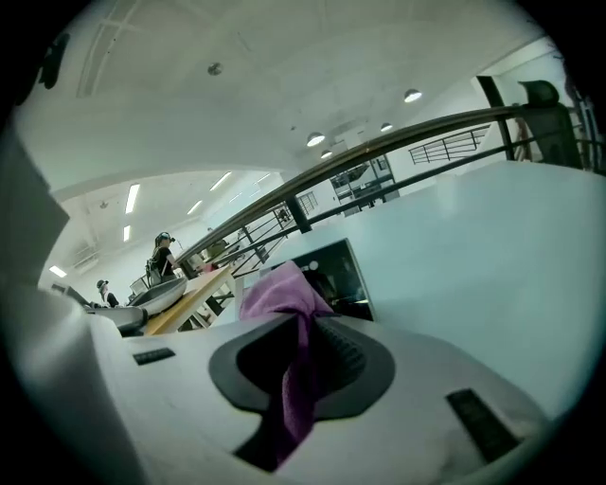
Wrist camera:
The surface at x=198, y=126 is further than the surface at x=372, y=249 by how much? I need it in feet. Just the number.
4
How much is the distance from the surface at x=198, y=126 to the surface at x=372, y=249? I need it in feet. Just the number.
10
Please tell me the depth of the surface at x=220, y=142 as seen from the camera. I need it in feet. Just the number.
7
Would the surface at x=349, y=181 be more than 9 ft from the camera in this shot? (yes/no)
yes
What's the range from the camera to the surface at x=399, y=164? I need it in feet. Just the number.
19
